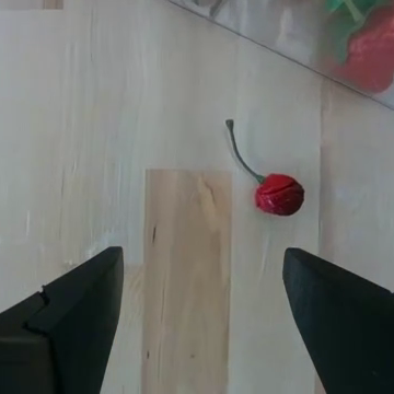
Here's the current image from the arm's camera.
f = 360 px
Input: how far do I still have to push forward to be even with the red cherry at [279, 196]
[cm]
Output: about 5.7 cm
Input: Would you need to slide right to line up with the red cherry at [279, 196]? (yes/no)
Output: yes
